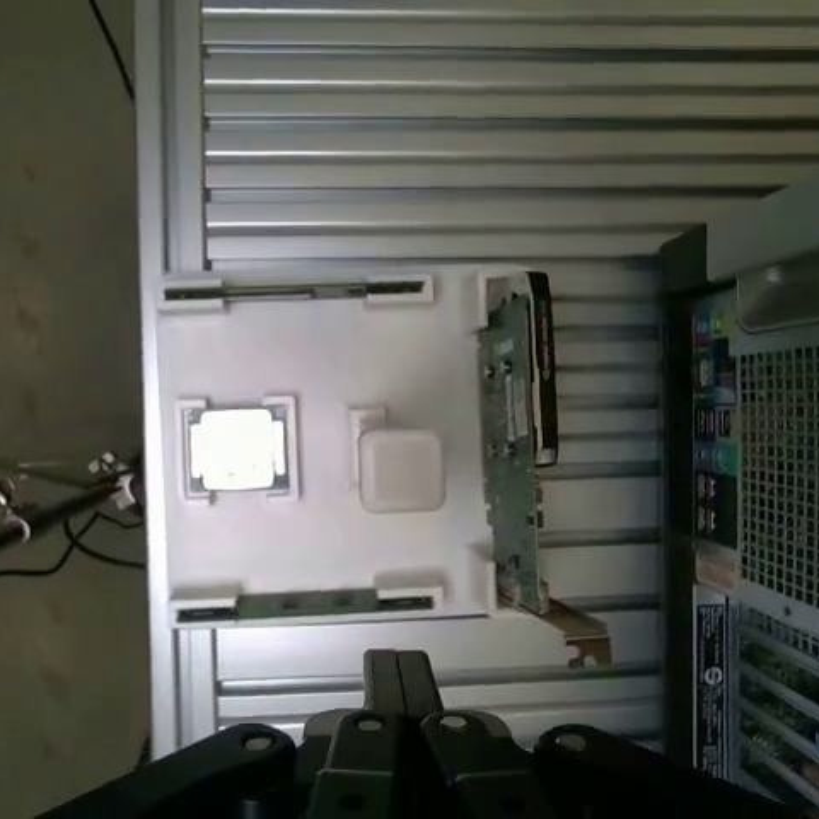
**Using top-left origin pixel coordinates, which of the white block at pixel 400,471 or the ram has the maximum vertical coordinate?
(1) the white block (2) the ram**
2

**A tool is carried from the green card at pixel 505,459 straight over to the ram. Does it head right or left in the picture?
(1) left (2) right**
1

**Suppose this photo were printed on window glass so it reads correctly from indoors. Seen from outdoors, is the square processor chip at pixel 236,453 to the right or left of the white block at pixel 400,471?
(1) right (2) left**
1

**Would the case at pixel 801,511 appear on the right or left if this photo were shown unmirrored?
(1) right (2) left**
1

**Under the convention that brightness falls off with distance from the lens in a depth image, which object shows up more brightly, the white block at pixel 400,471 or the ram?
(1) the white block (2) the ram**
1

